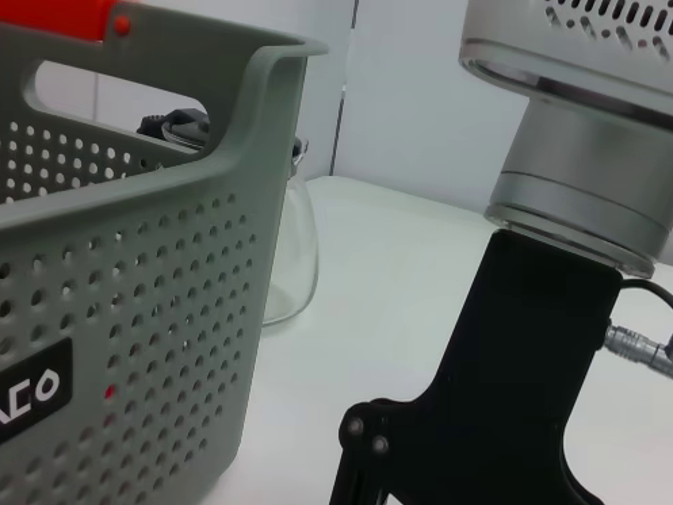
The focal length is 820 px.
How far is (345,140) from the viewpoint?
3.122ft

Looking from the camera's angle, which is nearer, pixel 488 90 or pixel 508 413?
pixel 508 413

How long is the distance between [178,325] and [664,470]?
287mm

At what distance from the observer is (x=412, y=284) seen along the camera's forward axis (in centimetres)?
64.6

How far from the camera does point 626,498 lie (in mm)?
407

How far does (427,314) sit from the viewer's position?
0.59 meters

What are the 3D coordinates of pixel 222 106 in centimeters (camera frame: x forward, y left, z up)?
(37.3, 5.1, 6.6)

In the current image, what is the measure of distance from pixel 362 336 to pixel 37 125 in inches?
9.38

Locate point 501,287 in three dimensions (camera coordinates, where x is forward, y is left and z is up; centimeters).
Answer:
(23.7, -4.7, -1.0)

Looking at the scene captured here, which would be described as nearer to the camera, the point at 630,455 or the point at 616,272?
the point at 616,272

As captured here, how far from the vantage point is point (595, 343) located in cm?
23.1

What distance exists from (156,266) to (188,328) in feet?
0.12

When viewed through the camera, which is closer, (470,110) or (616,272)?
(616,272)

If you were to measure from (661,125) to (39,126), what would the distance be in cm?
32.2

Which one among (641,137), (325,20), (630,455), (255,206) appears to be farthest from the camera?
(325,20)

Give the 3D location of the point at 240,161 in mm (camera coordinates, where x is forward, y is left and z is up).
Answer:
(274, 32, 30)

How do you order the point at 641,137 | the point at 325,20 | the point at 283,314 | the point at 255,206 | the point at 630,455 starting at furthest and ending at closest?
1. the point at 325,20
2. the point at 283,314
3. the point at 630,455
4. the point at 255,206
5. the point at 641,137

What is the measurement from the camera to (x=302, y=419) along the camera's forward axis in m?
0.43

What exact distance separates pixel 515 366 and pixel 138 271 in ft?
0.38

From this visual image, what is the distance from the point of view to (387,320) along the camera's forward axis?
1.876 feet

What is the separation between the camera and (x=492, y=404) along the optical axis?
0.788 feet

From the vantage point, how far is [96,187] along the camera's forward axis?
0.22 meters

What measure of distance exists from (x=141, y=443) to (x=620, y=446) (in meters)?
0.28
